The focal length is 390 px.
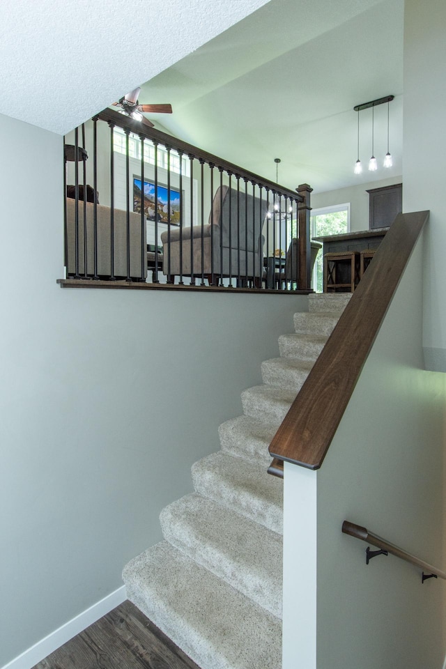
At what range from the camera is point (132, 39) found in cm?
103

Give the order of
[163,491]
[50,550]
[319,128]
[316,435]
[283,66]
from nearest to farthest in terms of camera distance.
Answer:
[316,435] → [50,550] → [163,491] → [283,66] → [319,128]

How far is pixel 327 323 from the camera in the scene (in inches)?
128

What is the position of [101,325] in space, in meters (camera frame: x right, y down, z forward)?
(-0.62, -0.04, 1.97)

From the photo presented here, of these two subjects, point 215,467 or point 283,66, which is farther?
point 283,66

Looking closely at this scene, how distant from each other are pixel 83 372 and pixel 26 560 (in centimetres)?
86

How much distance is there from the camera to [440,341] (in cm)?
210

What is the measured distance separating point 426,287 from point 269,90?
442cm

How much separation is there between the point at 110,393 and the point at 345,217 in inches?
281

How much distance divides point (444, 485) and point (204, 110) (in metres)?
6.07

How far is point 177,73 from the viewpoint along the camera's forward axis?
5219 mm

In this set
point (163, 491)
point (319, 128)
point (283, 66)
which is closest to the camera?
point (163, 491)

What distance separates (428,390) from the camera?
2201 millimetres

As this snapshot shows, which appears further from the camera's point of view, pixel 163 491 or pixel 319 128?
pixel 319 128

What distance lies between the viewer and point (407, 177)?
7.20ft

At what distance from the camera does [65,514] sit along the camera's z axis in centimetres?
186

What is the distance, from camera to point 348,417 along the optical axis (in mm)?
1208

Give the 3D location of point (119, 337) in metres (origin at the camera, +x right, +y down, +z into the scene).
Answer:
(-0.55, 0.02, 2.05)

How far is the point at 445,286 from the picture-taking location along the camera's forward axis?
2.09 m

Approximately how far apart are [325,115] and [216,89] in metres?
1.62

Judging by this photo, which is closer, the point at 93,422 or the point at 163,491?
the point at 93,422

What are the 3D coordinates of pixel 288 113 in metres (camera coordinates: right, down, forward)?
(0.95, -3.21, 5.68)

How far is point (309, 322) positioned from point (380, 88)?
3.56 meters
